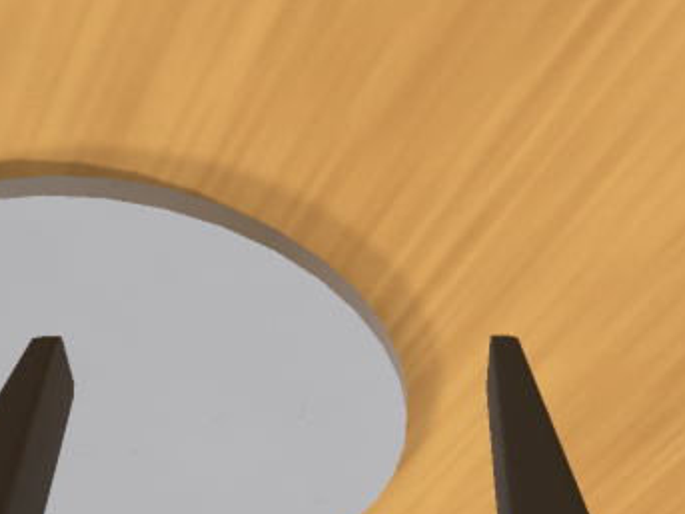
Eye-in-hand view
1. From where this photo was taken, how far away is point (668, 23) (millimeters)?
131mm.
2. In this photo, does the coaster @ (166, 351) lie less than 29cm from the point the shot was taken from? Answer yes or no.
Yes.
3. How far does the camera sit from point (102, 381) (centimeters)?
17.5cm.
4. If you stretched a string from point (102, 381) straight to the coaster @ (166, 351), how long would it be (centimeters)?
1.3cm.
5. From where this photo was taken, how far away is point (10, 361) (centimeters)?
17.3cm.
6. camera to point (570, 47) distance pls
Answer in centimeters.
13.4cm.
